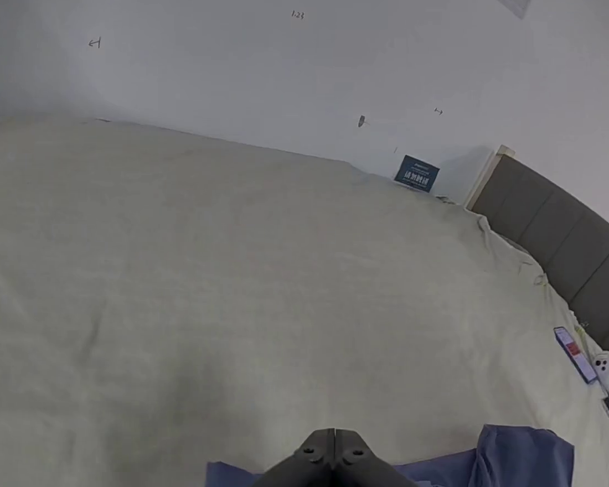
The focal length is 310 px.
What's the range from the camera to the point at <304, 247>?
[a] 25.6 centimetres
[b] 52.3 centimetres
b
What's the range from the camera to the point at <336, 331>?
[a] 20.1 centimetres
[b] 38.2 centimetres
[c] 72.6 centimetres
b
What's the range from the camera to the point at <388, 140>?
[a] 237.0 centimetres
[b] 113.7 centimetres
b
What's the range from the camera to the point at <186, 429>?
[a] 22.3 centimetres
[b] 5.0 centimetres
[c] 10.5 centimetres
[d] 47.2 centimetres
a
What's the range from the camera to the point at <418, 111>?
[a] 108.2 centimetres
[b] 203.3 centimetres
a
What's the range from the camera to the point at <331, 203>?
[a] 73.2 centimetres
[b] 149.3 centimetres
a
